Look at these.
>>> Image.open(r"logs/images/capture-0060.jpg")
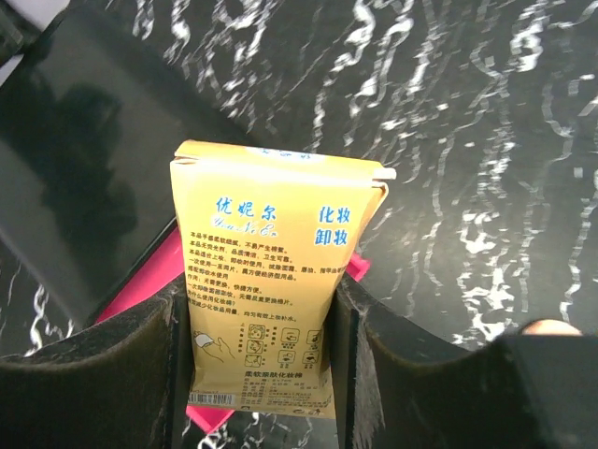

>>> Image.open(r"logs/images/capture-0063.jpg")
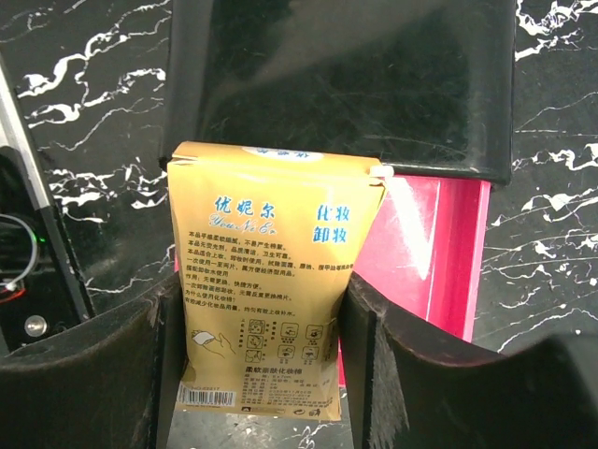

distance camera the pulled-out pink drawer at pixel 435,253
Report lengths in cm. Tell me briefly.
It's roughly 24.5 centimeters from the lens.
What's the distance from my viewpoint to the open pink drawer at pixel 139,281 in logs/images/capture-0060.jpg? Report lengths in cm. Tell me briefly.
Maybe 27.9 centimeters.
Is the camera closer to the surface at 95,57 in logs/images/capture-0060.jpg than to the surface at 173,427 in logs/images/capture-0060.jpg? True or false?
False
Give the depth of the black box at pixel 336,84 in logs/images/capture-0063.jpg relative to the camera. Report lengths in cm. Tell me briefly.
The depth is 20.5 centimeters.
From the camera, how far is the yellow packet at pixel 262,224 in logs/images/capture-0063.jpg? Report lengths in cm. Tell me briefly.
10.9 centimeters, roughly.
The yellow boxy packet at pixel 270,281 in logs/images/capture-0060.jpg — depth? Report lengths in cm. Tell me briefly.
Estimated at 11.1 centimeters.
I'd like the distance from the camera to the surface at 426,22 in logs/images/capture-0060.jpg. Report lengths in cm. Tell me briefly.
44.0 centimeters from the camera.
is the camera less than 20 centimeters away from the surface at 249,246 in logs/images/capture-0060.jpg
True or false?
True
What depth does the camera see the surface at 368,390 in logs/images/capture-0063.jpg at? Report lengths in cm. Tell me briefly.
9.3 centimeters.
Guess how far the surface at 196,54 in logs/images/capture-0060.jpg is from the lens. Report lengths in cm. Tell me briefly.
About 48.8 centimeters.
